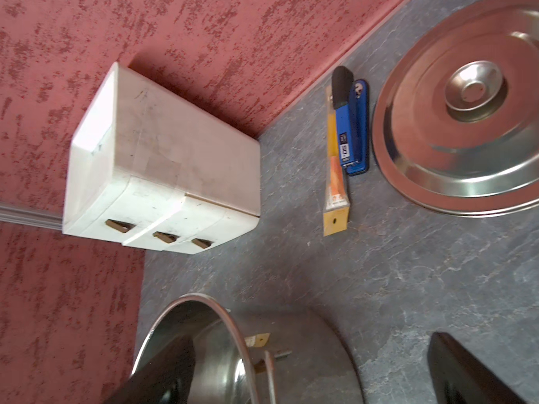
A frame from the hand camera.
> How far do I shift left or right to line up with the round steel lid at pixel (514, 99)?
right by 0.215 metres
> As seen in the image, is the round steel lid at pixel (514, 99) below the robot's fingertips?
no
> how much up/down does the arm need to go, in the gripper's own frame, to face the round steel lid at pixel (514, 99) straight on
up by 0.052 metres
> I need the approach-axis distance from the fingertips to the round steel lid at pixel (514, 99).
roughly 0.230 metres
